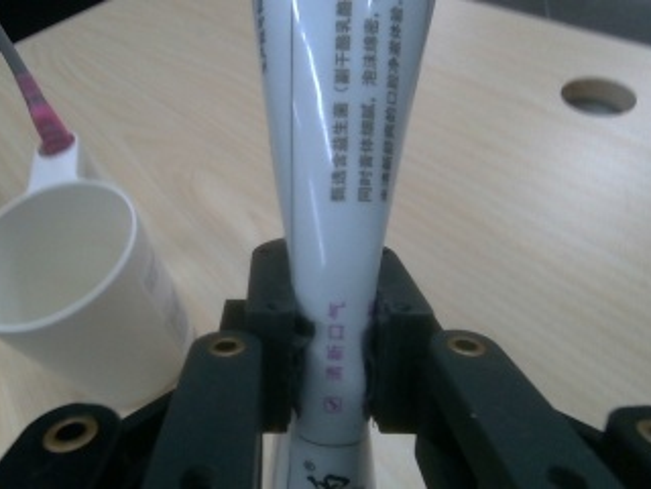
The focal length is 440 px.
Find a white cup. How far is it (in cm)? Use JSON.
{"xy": [64, 288], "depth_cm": 23.0}
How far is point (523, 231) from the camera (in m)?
0.269
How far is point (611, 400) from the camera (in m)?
0.206
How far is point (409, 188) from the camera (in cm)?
30.3
